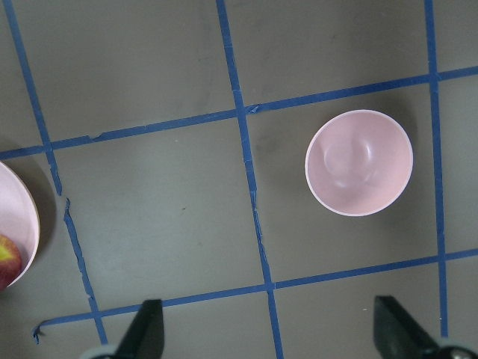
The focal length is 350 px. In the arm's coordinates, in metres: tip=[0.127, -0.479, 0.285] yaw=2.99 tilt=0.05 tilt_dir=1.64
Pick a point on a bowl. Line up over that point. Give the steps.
Bowl: at (359, 157)
Spot straight below the gripper: (249, 191)
Gap right in the image ≈ 0.137 m
Gap up in the image ≈ 0.041 m
Image right, in the arm's axes = (cos(yaw), sin(yaw)) = (cos(2.99), sin(2.99)) = (-0.989, 0.151)
Image up, in the arm's axes = (-sin(yaw), cos(yaw)) = (-0.151, -0.989)
Move = gap right × image right + gap up × image up = 0.137 × (-0.989, 0.151) + 0.041 × (-0.151, -0.989) = (-0.142, -0.020) m
New position = tip + move = (0.127, -0.479) + (-0.142, -0.020) = (-0.015, -0.499) m
Distance to move = √((-0.142)² + (-0.020)²) = 0.143 m
Lined up before the move (within 0.02 m)? 0.143 ≥ 0.02, so no
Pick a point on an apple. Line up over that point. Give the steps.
Apple: at (10, 259)
Spot straight below the gripper: (249, 191)
Gap right in the image ≈ -0.295 m
Gap up in the image ≈ -0.073 m
Image right, in the arm's axes = (cos(yaw), sin(yaw)) = (cos(2.99), sin(2.99)) = (-0.989, 0.151)
Image up, in the arm's axes = (-sin(yaw), cos(yaw)) = (-0.151, -0.989)
Move = gap right × image right + gap up × image up = -0.295 × (-0.989, 0.151) + (-0.073) × (-0.151, -0.989) = (0.303, 0.028) m
New position = tip + move = (0.127, -0.479) + (0.303, 0.028) = (0.430, -0.451) m
Distance to move = √(0.303² + 0.028²) = 0.304 m
Lined up before the move (within 0.02 m)? 0.304 ≥ 0.02, so no
